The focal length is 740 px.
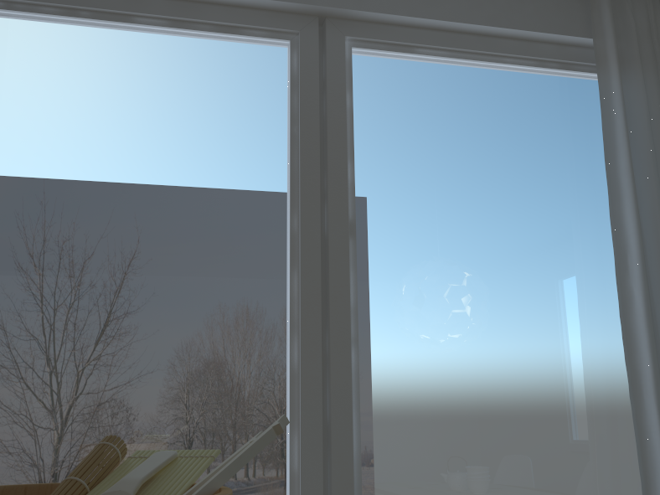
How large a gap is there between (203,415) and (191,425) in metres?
0.04

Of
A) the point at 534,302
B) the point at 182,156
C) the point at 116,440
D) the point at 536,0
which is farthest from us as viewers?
the point at 536,0

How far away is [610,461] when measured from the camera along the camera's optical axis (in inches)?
92.6

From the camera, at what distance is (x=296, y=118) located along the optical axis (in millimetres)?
2358

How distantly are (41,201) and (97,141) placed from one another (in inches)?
9.5

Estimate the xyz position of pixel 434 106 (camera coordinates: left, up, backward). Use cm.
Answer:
(-35, 48, -250)

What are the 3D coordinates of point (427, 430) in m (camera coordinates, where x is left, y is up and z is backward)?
(-0.29, -0.55, -2.24)

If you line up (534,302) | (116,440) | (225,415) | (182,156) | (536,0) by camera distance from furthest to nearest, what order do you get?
(536,0) > (534,302) > (182,156) > (225,415) > (116,440)

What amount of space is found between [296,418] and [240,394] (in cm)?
17

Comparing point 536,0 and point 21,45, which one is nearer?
point 21,45

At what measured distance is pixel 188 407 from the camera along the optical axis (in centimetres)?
210

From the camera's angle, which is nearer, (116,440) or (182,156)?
(116,440)

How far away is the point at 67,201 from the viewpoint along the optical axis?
2151 mm

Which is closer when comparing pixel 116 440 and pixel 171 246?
pixel 116 440

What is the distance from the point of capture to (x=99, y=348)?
2079 millimetres

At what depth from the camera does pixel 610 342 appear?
2.45 m

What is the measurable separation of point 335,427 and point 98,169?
102 cm

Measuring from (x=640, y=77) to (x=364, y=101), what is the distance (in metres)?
0.96

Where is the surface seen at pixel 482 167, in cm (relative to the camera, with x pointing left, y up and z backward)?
(-52, 27, -249)

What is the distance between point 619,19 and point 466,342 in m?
1.30

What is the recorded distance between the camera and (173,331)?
7.01 ft

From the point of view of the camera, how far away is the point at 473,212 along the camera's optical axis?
244 centimetres

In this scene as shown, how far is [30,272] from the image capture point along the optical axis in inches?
82.0
